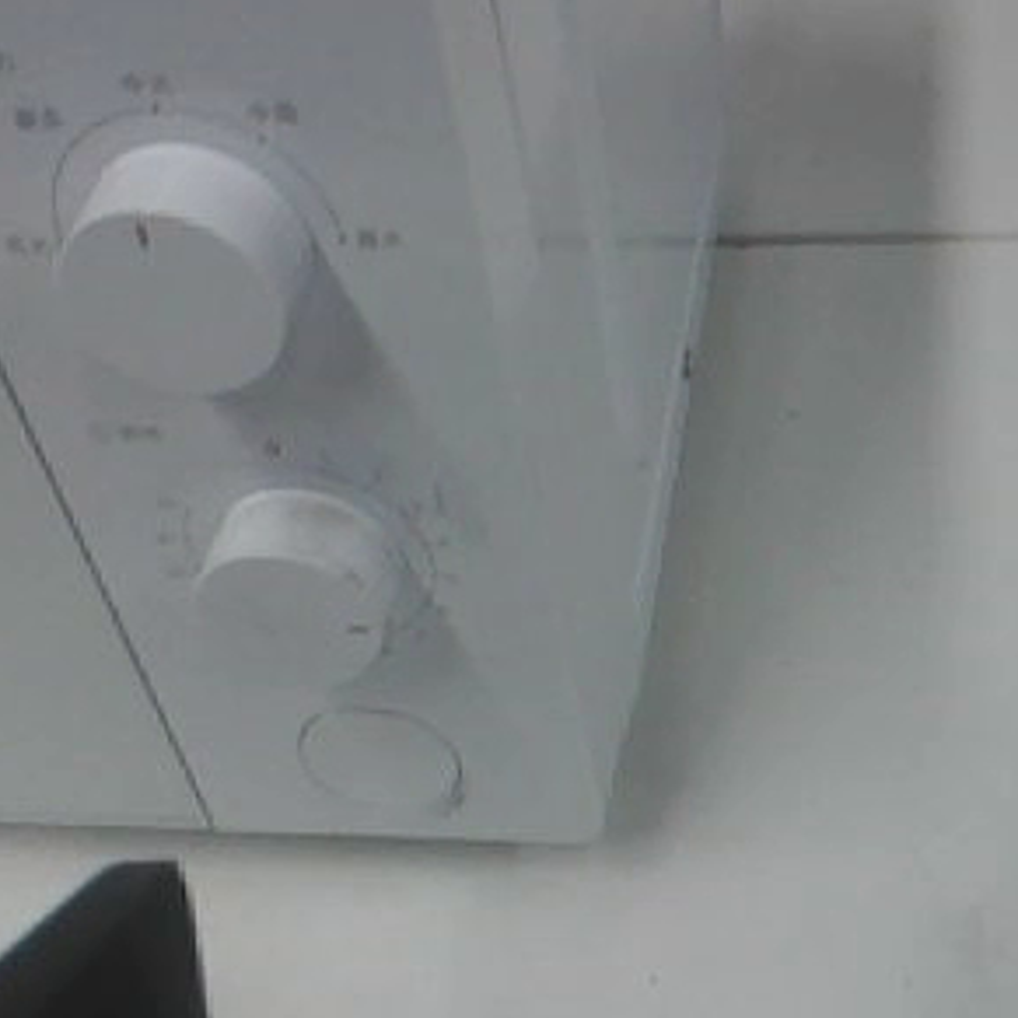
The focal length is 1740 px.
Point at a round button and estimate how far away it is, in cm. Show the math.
Location: (187, 260)
Edge pixels: (132, 374), (239, 161)
Size in the image = sqrt((239 - 132)**2 + (374 - 161)**2) = 238 px
Physical size ~ 4.0 cm
Distance from the camera = focal length * physical size / size in the image = 1740 * 4.0 / 238 = 29.2 cm
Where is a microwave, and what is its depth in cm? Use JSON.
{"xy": [117, 187], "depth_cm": 27.0}
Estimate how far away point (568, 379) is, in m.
0.346
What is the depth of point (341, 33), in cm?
25.7
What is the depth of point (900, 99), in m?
0.632
